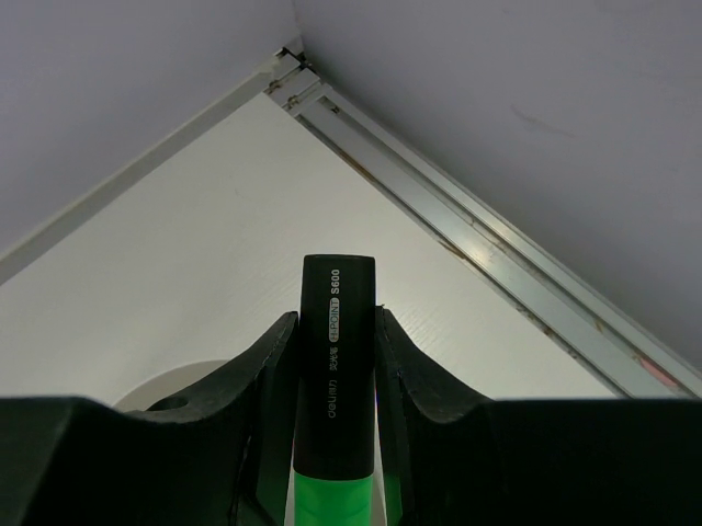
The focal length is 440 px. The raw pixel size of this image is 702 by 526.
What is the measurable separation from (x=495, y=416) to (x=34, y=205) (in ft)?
1.395

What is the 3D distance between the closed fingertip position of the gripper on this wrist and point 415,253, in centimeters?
17.2

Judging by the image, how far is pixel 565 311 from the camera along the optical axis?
29.0cm

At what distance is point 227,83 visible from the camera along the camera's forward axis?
405 mm

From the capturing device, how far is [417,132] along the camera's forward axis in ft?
1.205

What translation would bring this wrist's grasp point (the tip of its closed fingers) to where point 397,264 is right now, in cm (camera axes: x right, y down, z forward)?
(3.7, -2.0, 16.1)

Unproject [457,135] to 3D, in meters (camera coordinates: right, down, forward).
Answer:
(0.080, -0.100, 0.331)

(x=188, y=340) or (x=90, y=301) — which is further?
(x=90, y=301)

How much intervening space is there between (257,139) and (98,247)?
0.156 metres

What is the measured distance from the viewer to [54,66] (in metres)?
0.299

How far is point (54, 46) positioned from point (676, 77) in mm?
365

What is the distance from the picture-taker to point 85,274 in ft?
1.103

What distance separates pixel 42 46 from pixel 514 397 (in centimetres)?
38.4

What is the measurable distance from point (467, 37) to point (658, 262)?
7.02 inches

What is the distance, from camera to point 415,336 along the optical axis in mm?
289

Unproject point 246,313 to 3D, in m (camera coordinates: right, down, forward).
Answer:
(-0.076, 0.034, 0.308)

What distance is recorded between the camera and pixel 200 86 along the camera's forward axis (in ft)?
1.275

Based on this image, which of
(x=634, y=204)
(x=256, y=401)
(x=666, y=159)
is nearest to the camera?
(x=256, y=401)

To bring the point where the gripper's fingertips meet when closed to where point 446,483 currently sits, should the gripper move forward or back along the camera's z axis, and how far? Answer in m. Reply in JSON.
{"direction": "back", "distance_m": 0.106}

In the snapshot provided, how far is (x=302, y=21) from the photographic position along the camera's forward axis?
0.406 metres

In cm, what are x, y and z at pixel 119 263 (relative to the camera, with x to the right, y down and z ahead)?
(-18.3, -0.2, 33.7)

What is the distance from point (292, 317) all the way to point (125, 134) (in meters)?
0.316

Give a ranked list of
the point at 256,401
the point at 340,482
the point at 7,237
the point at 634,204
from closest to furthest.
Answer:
the point at 256,401, the point at 340,482, the point at 634,204, the point at 7,237

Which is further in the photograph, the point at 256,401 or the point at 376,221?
the point at 376,221

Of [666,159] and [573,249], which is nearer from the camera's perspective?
[666,159]

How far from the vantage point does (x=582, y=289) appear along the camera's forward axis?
0.299m

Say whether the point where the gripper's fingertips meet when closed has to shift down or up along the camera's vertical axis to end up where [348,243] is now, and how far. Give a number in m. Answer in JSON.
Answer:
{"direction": "up", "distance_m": 0.036}
